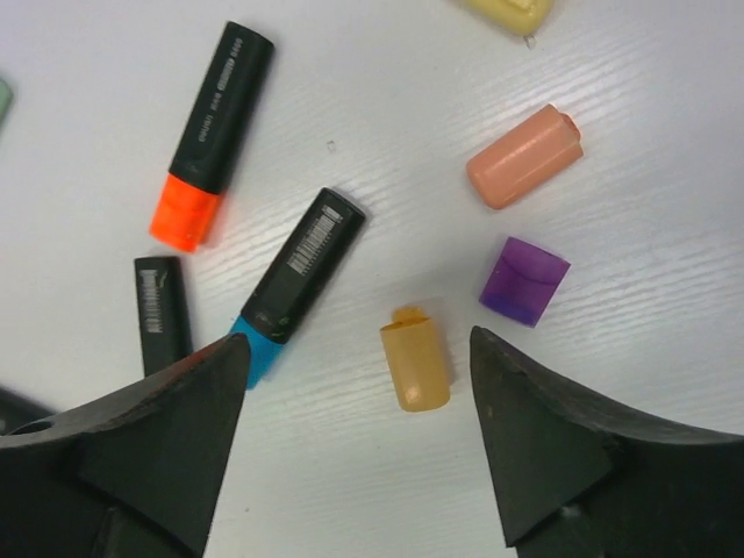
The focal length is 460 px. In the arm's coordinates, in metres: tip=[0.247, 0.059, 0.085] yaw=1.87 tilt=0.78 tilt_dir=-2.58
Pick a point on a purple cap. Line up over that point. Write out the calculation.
Purple cap: pixel (526, 279)
Where the gripper would land: (399, 305)
Error right in the picture: about 0.055 m
Error up in the picture: about 0.015 m
Picture right, in the arm's axes = (cos(yaw), sin(yaw)) = (cos(1.87), sin(1.87)) = (-0.295, 0.956)
Picture up, in the arm's axes = (-sin(yaw), cos(yaw)) = (-0.956, -0.295)
Move = error right * picture right + error up * picture up = 0.055 * (-0.295, 0.956) + 0.015 * (-0.956, -0.295) = (-0.031, 0.048) m
Goal = tip + move = (0.247, 0.059) + (-0.031, 0.048) = (0.216, 0.107) m
Length of the move = sqrt((-0.031)^2 + 0.048^2) = 0.057 m
Lined up before the move (within 0.02 m)? 0.057 >= 0.02, so no
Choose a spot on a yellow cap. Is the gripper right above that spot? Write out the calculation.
Yellow cap: pixel (415, 367)
Where the gripper would land: (399, 305)
Error right in the picture: about 0.009 m
Error up in the picture: about -0.025 m
Picture right, in the arm's axes = (cos(yaw), sin(yaw)) = (cos(1.87), sin(1.87)) = (-0.295, 0.956)
Picture up, in the arm's axes = (-sin(yaw), cos(yaw)) = (-0.956, -0.295)
Move = error right * picture right + error up * picture up = 0.009 * (-0.295, 0.956) + (-0.025) * (-0.956, -0.295) = (0.021, 0.016) m
Goal = tip + move = (0.247, 0.059) + (0.021, 0.016) = (0.268, 0.075) m
Length of the move = sqrt(0.021^2 + 0.016^2) = 0.026 m
Lined up (within 0.02 m)? 0.026 >= 0.02, so no
